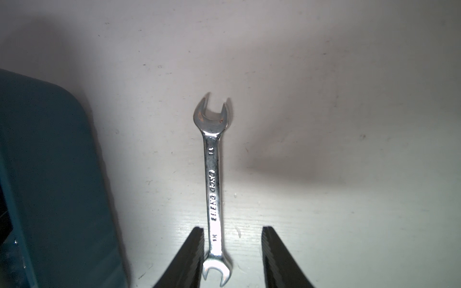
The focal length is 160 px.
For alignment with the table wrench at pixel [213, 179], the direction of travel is left.
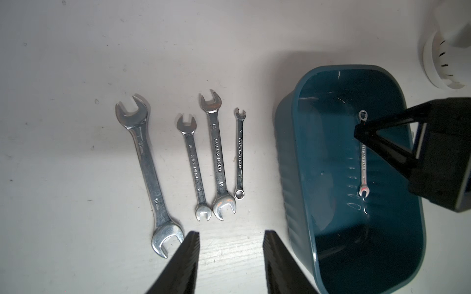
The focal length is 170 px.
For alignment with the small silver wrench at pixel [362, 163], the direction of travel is right.
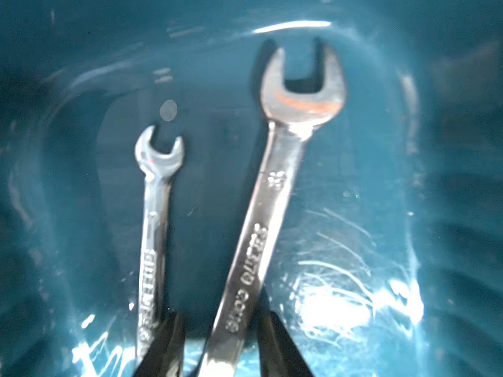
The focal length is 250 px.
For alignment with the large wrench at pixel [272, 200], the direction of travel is right.
